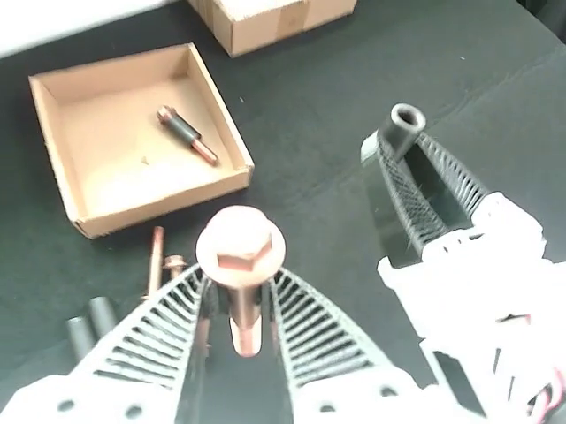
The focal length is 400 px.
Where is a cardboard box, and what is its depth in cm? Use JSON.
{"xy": [54, 132], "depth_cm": 36.8}
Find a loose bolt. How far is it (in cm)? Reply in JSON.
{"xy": [156, 265], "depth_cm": 35.7}
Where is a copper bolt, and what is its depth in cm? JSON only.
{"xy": [240, 249], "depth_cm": 9.9}
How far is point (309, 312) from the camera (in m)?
0.103
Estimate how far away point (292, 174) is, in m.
0.420
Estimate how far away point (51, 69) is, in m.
0.436
